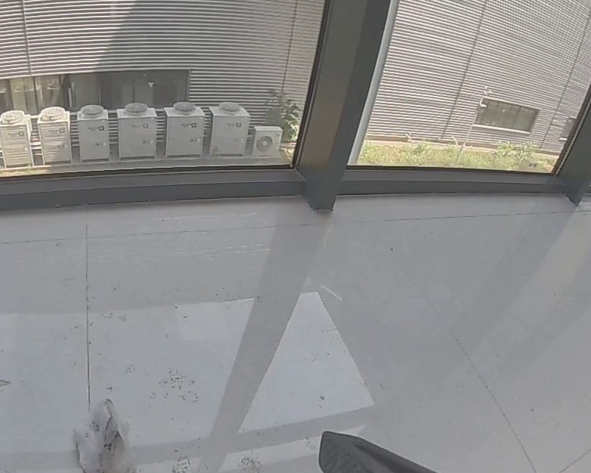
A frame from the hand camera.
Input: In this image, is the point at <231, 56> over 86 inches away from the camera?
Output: Nope
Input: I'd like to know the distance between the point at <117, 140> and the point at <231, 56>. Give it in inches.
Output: 14.7 inches
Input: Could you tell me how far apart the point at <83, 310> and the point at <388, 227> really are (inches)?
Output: 31.3 inches
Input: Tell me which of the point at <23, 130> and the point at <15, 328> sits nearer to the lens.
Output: The point at <15, 328>
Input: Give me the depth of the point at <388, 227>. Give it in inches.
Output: 43.1 inches
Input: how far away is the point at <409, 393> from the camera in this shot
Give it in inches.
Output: 28.0 inches
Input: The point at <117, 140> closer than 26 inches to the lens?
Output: Nope
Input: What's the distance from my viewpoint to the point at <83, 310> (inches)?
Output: 25.6 inches
